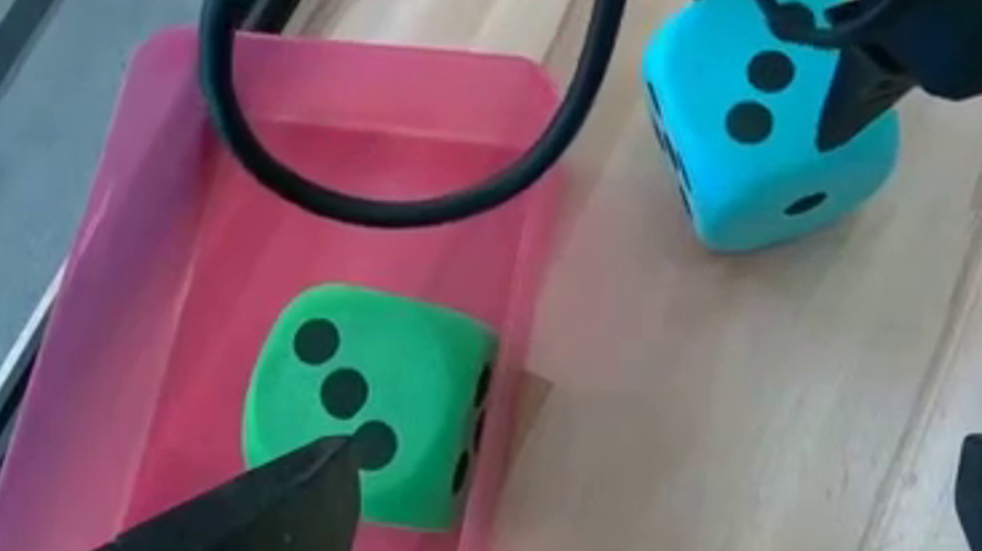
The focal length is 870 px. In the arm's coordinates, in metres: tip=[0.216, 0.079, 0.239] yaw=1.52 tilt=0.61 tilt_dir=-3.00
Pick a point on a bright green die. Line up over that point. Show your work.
Bright green die: pixel (378, 359)
Where the gripper would land: (698, 515)
Offset right in the picture ≈ -0.108 m
Offset up in the picture ≈ 0.052 m
Picture right, in the arm's axes = (cos(yaw), sin(yaw)) = (cos(1.52), sin(1.52)) = (0.051, 0.999)
Picture up, in the arm's axes = (-sin(yaw), cos(yaw)) = (-0.999, 0.051)
Move = offset right × picture right + offset up × picture up = -0.108 × (0.051, 0.999) + 0.052 × (-0.999, 0.051) = (-0.057, -0.105) m
Goal = tip + move = (0.216, 0.079) + (-0.057, -0.105) = (0.159, -0.026) m
Length of the move = √((-0.057)² + (-0.105)²) = 0.119 m
Already lined up (within 0.02 m)? 0.119 ≥ 0.02, so no
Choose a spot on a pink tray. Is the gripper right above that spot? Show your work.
Pink tray: pixel (397, 121)
Where the gripper would land: (698, 515)
Offset right in the picture ≈ -0.134 m
Offset up in the picture ≈ 0.181 m
Picture right, in the arm's axes = (cos(yaw), sin(yaw)) = (cos(1.52), sin(1.52)) = (0.051, 0.999)
Picture up, in the arm's axes = (-sin(yaw), cos(yaw)) = (-0.999, 0.051)
Move = offset right × picture right + offset up × picture up = -0.134 × (0.051, 0.999) + 0.181 × (-0.999, 0.051) = (-0.188, -0.125) m
Goal = tip + move = (0.216, 0.079) + (-0.188, -0.125) = (0.028, -0.046) m
Length of the move = √((-0.188)² + (-0.125)²) = 0.226 m
Lined up (within 0.02 m)? 0.226 ≥ 0.02, so no
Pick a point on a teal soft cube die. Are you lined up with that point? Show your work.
Teal soft cube die: pixel (734, 81)
Where the gripper would land: (698, 515)
Offset right in the picture ≈ 0.019 m
Offset up in the picture ≈ 0.151 m
Picture right, in the arm's axes = (cos(yaw), sin(yaw)) = (cos(1.52), sin(1.52)) = (0.051, 0.999)
Picture up, in the arm's axes = (-sin(yaw), cos(yaw)) = (-0.999, 0.051)
Move = offset right × picture right + offset up × picture up = 0.019 × (0.051, 0.999) + 0.151 × (-0.999, 0.051) = (-0.150, 0.027) m
Goal = tip + move = (0.216, 0.079) + (-0.150, 0.027) = (0.066, 0.106) m
Length of the move = √((-0.150)² + 0.027²) = 0.152 m
Lined up (within 0.02 m)? 0.152 ≥ 0.02, so no
